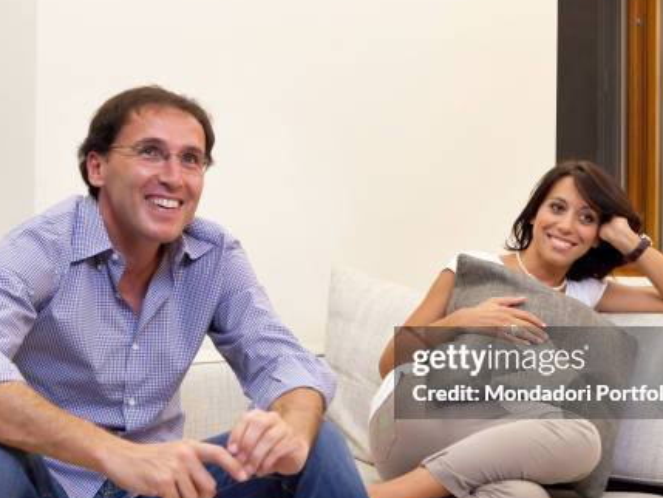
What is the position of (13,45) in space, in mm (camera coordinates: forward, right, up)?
(2644, -773, 494)

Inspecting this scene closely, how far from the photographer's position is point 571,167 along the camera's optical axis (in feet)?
8.31

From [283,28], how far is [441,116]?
61 centimetres

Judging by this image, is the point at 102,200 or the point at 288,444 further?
the point at 102,200

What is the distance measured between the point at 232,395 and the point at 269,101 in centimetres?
89

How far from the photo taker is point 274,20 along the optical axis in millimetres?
2948

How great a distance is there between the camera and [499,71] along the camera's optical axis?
3.47 metres

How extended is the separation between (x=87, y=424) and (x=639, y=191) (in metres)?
3.66

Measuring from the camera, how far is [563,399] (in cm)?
211

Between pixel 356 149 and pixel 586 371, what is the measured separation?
1.19 m

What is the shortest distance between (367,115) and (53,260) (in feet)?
5.40

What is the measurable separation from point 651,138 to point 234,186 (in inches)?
94.4

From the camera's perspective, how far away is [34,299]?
5.28 ft

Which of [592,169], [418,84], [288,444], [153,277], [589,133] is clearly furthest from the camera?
[589,133]

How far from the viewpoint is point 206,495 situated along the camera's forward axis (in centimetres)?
138

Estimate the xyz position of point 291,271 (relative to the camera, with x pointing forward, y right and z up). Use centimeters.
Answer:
(298, -11, -6)

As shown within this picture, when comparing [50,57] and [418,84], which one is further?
[418,84]

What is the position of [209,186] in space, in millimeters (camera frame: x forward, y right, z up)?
(2835, -318, 163)

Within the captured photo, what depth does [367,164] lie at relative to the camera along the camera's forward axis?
10.3ft

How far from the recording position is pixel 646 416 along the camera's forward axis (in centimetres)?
220

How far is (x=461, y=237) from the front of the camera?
337 centimetres

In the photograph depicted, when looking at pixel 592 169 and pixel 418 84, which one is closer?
pixel 592 169

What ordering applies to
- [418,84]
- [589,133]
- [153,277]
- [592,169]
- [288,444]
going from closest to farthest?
[288,444] → [153,277] → [592,169] → [418,84] → [589,133]
